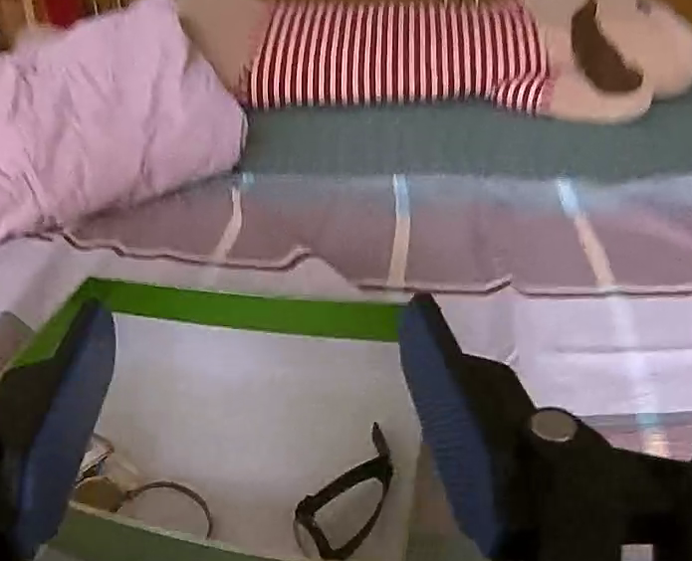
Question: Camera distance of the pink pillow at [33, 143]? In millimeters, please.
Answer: 633 millimeters

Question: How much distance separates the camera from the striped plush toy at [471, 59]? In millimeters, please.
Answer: 945 millimeters

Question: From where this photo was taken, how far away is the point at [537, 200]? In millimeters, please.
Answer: 664 millimeters

